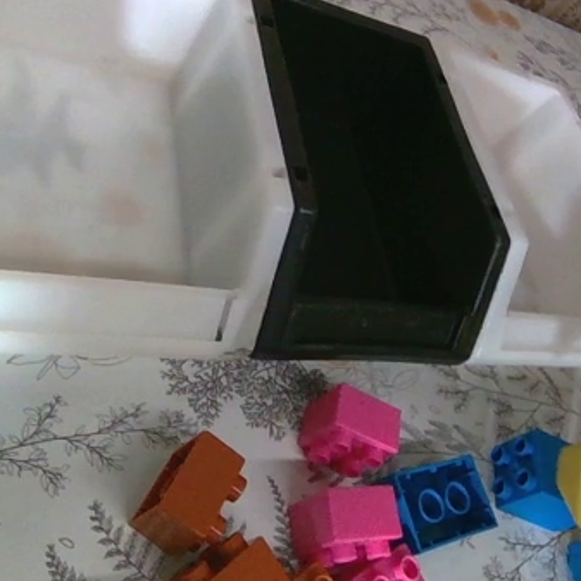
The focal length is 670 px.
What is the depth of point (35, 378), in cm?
25.1
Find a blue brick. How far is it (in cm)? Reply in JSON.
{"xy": [443, 506], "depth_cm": 28.6}
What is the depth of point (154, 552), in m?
0.24
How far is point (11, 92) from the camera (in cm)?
31.6
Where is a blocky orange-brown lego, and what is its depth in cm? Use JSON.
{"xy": [180, 518], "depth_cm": 21.9}
